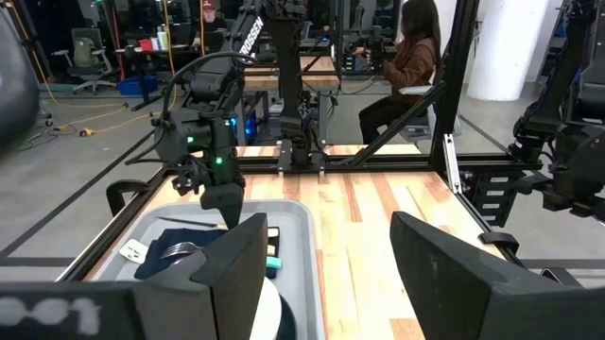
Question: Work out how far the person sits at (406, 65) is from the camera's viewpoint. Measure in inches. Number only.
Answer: 72.9

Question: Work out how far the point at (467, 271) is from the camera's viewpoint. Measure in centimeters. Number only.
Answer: 6.5

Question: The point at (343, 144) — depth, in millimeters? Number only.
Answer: 2820

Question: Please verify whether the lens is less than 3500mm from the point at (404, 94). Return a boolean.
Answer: True

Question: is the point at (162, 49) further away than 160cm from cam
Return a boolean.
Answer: True

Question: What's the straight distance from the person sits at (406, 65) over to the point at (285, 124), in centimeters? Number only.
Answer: 139.0

